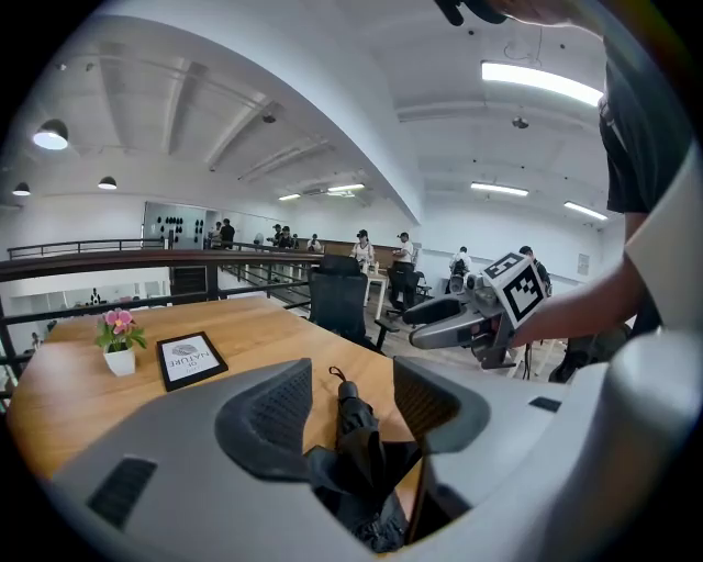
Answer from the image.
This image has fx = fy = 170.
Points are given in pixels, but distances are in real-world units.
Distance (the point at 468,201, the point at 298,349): 5.10 meters
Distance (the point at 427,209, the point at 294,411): 5.03 meters
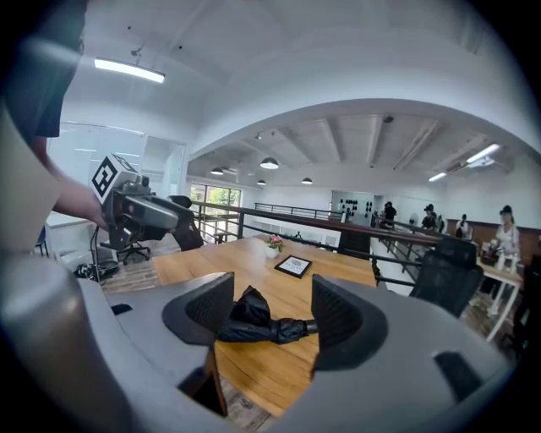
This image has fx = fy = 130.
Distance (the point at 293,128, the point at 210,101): 2.51 meters
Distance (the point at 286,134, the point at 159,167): 3.98 meters
